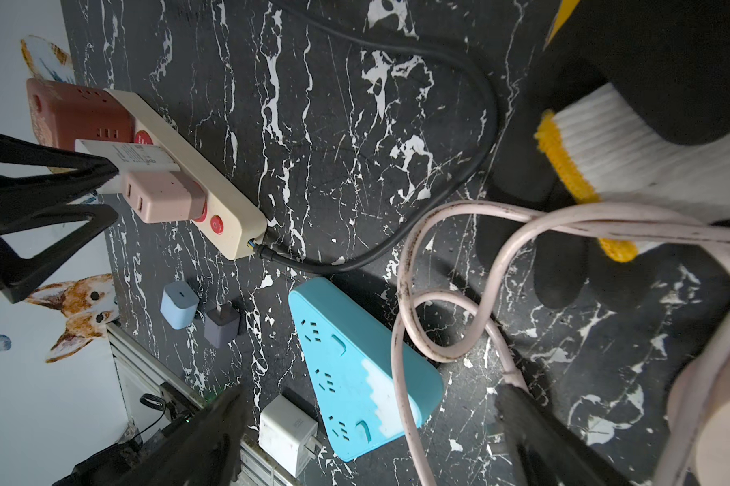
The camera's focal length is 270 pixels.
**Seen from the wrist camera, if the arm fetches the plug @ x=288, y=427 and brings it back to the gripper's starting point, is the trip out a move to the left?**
yes

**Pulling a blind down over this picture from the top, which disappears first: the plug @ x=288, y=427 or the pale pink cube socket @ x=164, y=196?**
the pale pink cube socket

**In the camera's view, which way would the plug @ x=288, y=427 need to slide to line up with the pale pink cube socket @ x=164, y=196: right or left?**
left

